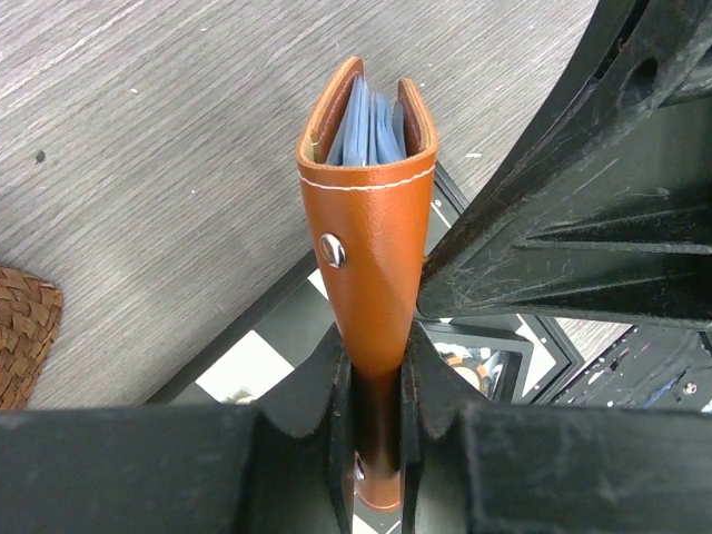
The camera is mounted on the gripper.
The card holder located at (368, 223) lies at roughly 8.3 cm from the camera.
Compared with the spot at (335, 466), the spot at (148, 71) is farther from the lens by 16.8 cm.
Ranking the spot at (385, 196) and the spot at (35, 107) by depth, the farther comes out as the spot at (35, 107).
The distance between the camera and the spot at (689, 317) comes out to 11.3 cm.
Comparing how far the spot at (98, 184) and the spot at (587, 363) are from the camera, the nearer is the spot at (98, 184).
The distance from the card holder located at (368, 223) to the spot at (689, 317) is 8.7 cm.
